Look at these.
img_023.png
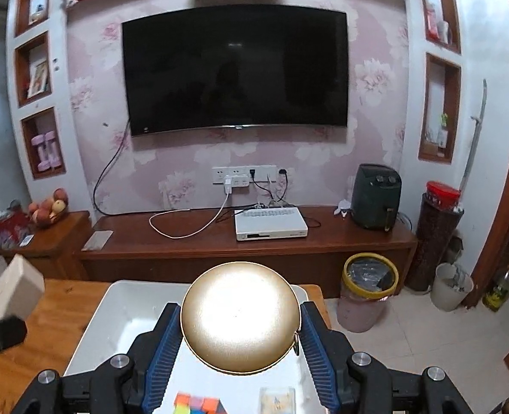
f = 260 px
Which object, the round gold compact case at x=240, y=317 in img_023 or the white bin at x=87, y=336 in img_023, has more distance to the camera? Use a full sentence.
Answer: From the camera's viewpoint, the farther of the round gold compact case at x=240, y=317 in img_023 and the white bin at x=87, y=336 in img_023 is the white bin.
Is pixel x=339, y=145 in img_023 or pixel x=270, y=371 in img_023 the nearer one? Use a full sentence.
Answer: Looking at pixel x=339, y=145 in img_023 and pixel x=270, y=371 in img_023, the camera sits closer to pixel x=270, y=371 in img_023.
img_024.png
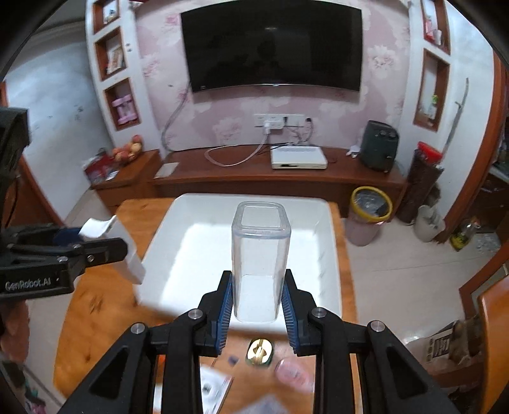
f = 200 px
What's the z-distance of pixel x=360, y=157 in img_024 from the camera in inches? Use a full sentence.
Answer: The camera sees pixel x=360, y=157 in img_024 at a depth of 42.4 in.
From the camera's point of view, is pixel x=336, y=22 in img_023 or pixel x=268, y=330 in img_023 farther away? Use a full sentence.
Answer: Depth comparison of pixel x=268, y=330 in img_023 and pixel x=336, y=22 in img_023: the farther is pixel x=336, y=22 in img_023.
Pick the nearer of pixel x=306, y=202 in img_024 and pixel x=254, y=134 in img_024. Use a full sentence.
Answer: The nearer to the camera, of pixel x=306, y=202 in img_024 and pixel x=254, y=134 in img_024, is pixel x=306, y=202 in img_024.
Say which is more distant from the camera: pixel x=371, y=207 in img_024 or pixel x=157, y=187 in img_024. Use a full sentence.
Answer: Of pixel x=371, y=207 in img_024 and pixel x=157, y=187 in img_024, the one farther from the camera is pixel x=157, y=187 in img_024.
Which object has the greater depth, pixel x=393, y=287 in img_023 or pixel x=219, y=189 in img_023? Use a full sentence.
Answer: Given pixel x=393, y=287 in img_023 and pixel x=219, y=189 in img_023, the farther one from the lens is pixel x=219, y=189 in img_023.
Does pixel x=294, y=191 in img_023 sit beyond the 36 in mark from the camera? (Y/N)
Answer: Y
